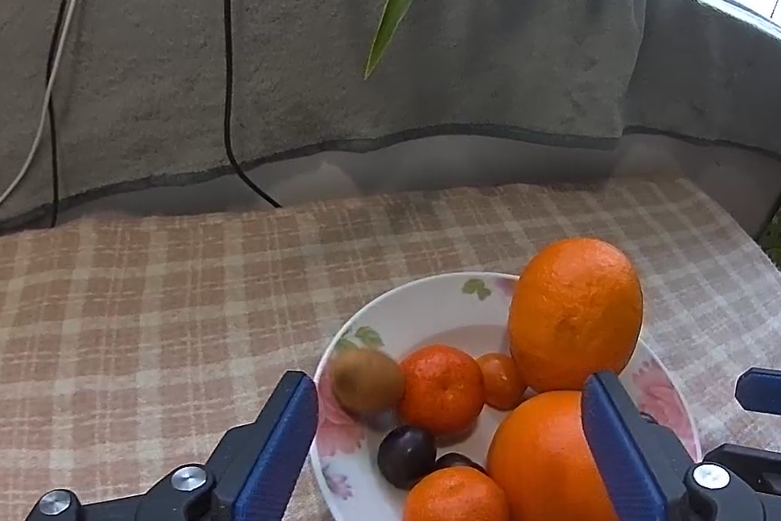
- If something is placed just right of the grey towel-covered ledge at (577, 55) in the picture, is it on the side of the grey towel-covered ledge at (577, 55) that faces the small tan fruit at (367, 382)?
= no
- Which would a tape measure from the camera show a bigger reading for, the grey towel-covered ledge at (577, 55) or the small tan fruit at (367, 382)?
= the grey towel-covered ledge
